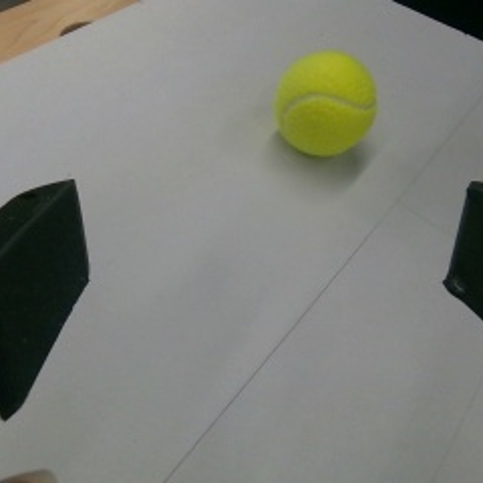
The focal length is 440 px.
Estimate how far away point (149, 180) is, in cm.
28.0
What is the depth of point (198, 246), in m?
0.254
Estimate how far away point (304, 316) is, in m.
0.235
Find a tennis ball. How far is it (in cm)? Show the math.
Pixel: (325, 103)
Opposite edges: (325, 51), (325, 155)
Apparent span = 155 - 51 = 104 px
Physical span: about 6.4 cm
Depth = focal length * physical span / apparent span = 440 * 6.4 / 104 = 27.1 cm
